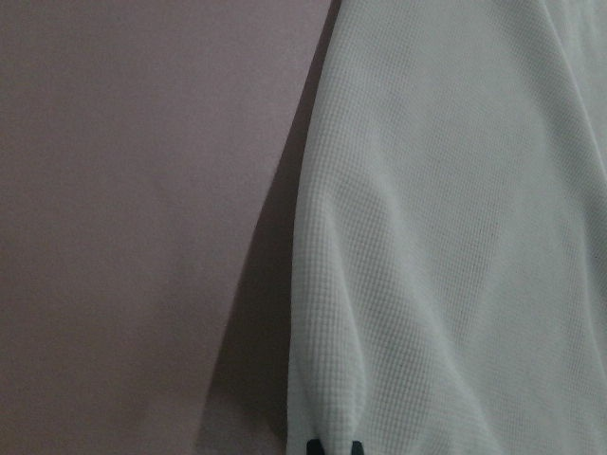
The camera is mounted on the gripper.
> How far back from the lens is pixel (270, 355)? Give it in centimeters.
Approximately 17.1 centimeters.
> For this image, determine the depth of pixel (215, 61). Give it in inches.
Approximately 6.9 inches.
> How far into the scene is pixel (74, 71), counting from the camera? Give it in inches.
Approximately 5.9 inches.
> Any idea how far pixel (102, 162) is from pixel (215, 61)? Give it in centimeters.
Approximately 6.1 centimeters.
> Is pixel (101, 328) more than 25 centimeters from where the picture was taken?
No.
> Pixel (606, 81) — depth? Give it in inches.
Approximately 12.8 inches.
